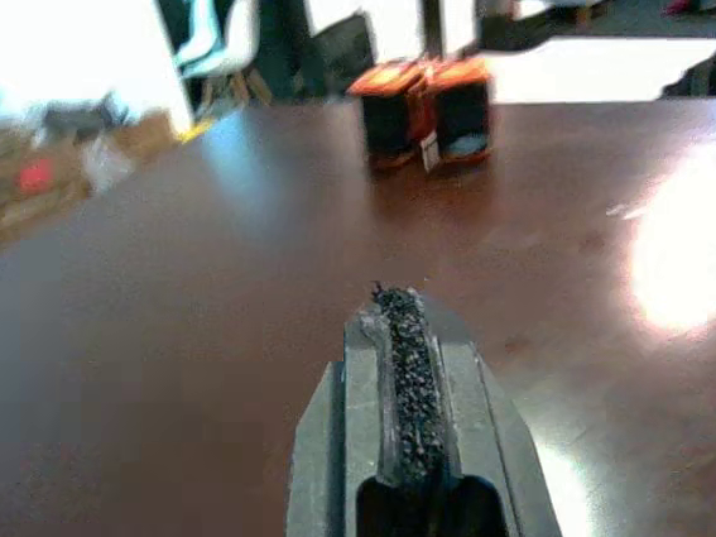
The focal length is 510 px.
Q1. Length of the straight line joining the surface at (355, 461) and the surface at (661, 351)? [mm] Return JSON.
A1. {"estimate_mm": 238}

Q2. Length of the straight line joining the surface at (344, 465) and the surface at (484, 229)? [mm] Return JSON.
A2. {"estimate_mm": 327}

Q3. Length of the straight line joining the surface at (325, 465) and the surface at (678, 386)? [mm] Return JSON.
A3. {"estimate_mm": 223}

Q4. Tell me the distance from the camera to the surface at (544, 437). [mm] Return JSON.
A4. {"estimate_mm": 224}

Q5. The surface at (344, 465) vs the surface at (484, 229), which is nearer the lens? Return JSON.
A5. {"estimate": "surface at (344, 465)"}

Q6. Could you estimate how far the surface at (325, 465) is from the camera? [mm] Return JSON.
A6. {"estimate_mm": 71}

